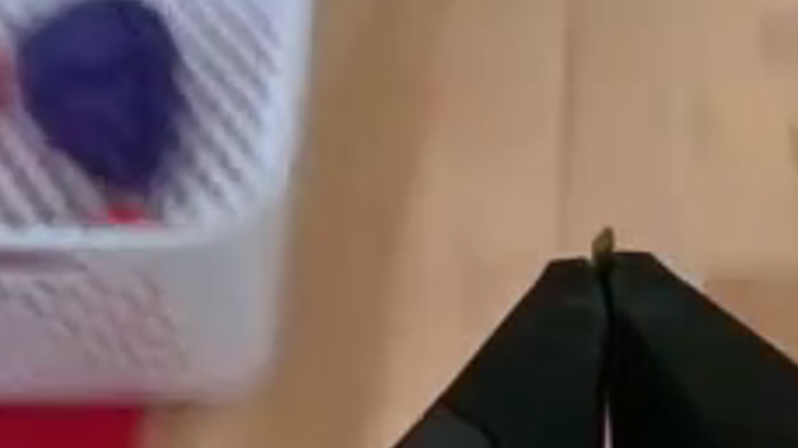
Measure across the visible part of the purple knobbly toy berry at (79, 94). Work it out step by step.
Actual size ~ 4.5 cm
Opposite edges: (22, 94), (180, 94)
Apparent size = 180 - 22 = 158 px
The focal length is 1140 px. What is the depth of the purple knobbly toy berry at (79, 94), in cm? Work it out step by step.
Depth = focal length * actual size / apparent size = 1140 * 4.5 / 158 = 32.5 cm
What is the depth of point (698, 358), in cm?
8.1
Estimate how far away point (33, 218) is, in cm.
34.2
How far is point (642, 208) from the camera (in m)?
0.359
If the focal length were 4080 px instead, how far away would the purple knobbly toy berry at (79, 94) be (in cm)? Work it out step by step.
Depth = focal length * actual size / apparent size = 4080 * 4.5 / 158 = 116.2 cm
